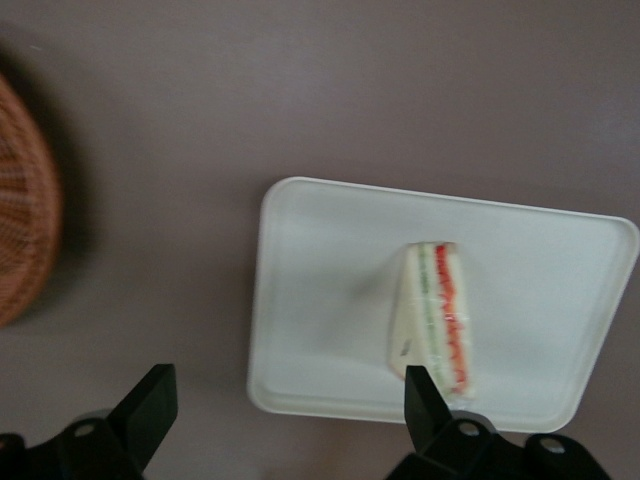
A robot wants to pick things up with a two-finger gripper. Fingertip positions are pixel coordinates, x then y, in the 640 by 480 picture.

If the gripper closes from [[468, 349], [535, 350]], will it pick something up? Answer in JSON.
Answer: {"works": false, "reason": "finger_hits_object"}

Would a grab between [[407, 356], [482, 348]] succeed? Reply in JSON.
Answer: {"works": true}

